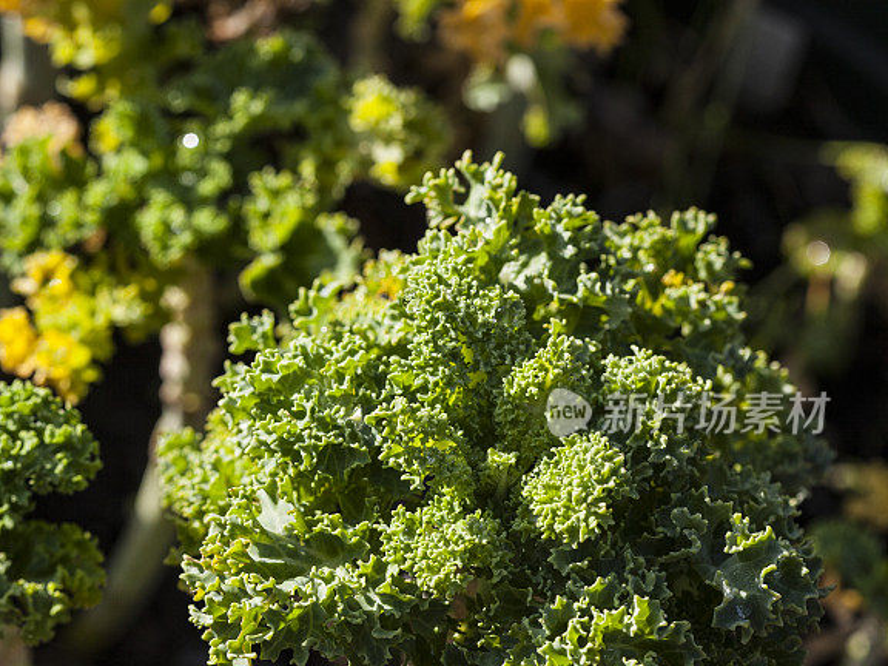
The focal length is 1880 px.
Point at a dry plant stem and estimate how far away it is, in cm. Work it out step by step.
Location: (176, 415)
Edges: (108, 643), (210, 273)
Size in the image = sqrt((210 - 108)^2 + (643 - 273)^2) = 384 px
Actual size: about 17.0 cm
Depth = focal length * actual size / size in the image = 1880 * 17.0 / 384 = 83.2 cm
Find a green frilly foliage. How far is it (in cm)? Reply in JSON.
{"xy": [196, 171], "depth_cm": 76.5}
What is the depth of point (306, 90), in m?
0.779
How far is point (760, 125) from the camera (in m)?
1.093
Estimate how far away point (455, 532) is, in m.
0.576
